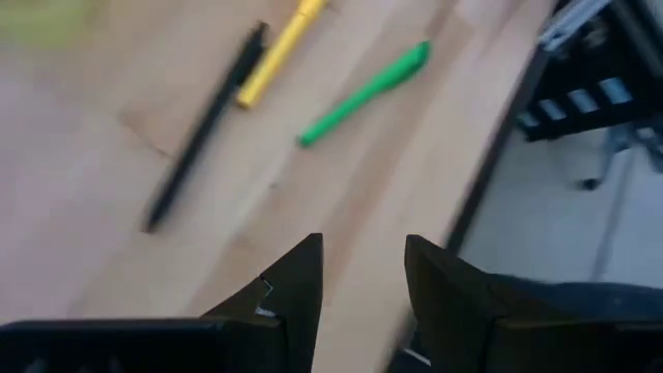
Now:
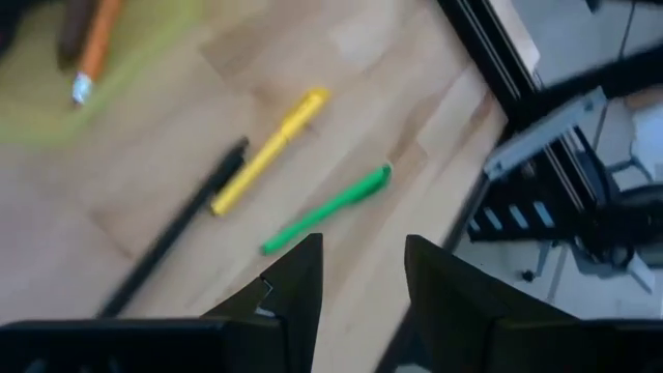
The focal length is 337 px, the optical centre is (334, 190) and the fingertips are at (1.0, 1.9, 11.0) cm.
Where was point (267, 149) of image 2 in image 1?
[287, 35]
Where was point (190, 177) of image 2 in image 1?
[210, 71]
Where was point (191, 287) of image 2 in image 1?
[235, 183]
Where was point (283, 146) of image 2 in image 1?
[303, 30]
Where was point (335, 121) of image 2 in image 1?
out of view
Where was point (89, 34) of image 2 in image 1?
out of view
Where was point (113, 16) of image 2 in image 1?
out of view
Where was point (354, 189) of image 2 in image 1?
[388, 73]
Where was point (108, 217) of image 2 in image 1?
[136, 117]
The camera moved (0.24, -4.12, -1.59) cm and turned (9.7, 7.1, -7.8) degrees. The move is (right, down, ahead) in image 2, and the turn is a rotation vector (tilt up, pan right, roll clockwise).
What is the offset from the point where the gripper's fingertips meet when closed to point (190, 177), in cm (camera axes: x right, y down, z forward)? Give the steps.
Match in image 1: (210, 71)
Lens distortion: small
Corrected for the turn = (210, 71) rotated by (-9.7, -7.1, 7.8) degrees = (182, 109)
Parallax in y = 109 - 177 = -68 px
Pixels from centre = 109 - 190 = -81 px
Depth = (focal length * move down - pixels from centre * move ahead) / parallax = (337 * (-4.12) - (-81) * (-1.59)) / (-68) = (-1388.44 - 128.79) / (-68) = -1517.23 / (-68) = 22.3 cm
Right of the camera = (x - centre x) * depth / focal length = (190 - 334) * 22.3 / 337 = -9.5 cm
Down from the camera = (y - centre y) * depth / focal length = (177 - 190) * 22.3 / 337 = -0.9 cm
Offset = (right, down, depth) - fingertips = (-9.5, -0.9, 22.3) - (1.0, 1.9, 11.0) = (-10.5, -2.8, 11.3) cm
Is that point where the fingertips would close? no
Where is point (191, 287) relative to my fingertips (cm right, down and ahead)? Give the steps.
Match in image 1: (235, 183)
Lens distortion: small
Corrected for the turn = (235, 183) rotated by (-9.7, -7.1, 7.8) degrees = (185, 224)
Parallax in y = 224 - 287 = -63 px
Pixels from centre = 224 - 190 = 34 px
Depth = (focal length * move down - pixels from centre * move ahead) / parallax = (337 * (-4.12) - 34 * (-1.59)) / (-63) = (-1388.44 - (-54.06)) / (-63) = -1334.38 / (-63) = 21.2 cm
Right of the camera = (x - centre x) * depth / focal length = (191 - 334) * 21.2 / 337 = -9.0 cm
Down from the camera = (y - centre y) * depth / focal length = (287 - 190) * 21.2 / 337 = 6.1 cm
Offset = (right, down, depth) - fingertips = (-9.0, 6.1, 21.2) - (1.0, 1.9, 11.0) = (-10.0, 4.2, 10.2) cm
Is that point where the fingertips would close? no
